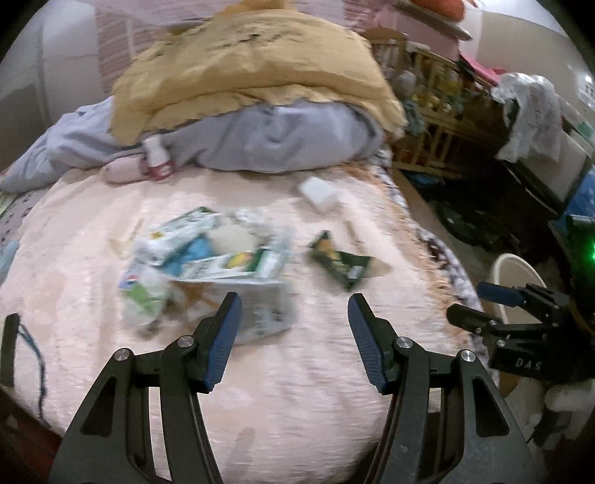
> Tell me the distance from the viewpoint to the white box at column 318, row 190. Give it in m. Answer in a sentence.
It's about 0.353 metres away.
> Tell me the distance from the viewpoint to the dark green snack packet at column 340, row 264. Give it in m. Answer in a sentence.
It's about 0.270 metres away.
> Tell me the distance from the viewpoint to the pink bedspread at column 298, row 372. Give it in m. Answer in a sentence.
It's about 0.198 metres away.
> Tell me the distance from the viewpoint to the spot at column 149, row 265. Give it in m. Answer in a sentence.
It's about 0.256 metres away.
